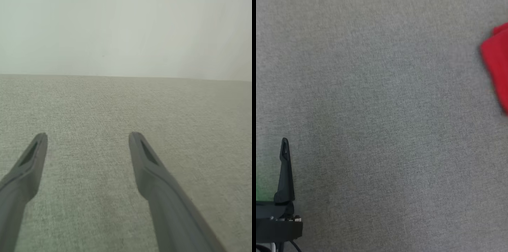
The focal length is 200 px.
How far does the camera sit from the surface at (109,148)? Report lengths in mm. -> 167
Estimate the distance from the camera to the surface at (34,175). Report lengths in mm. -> 76
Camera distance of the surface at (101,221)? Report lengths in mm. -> 115
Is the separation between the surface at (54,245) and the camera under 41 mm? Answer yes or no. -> No.
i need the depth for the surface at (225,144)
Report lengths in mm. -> 221
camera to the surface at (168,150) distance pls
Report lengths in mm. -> 187
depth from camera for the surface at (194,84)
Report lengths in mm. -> 391
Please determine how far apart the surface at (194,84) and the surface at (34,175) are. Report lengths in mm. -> 364
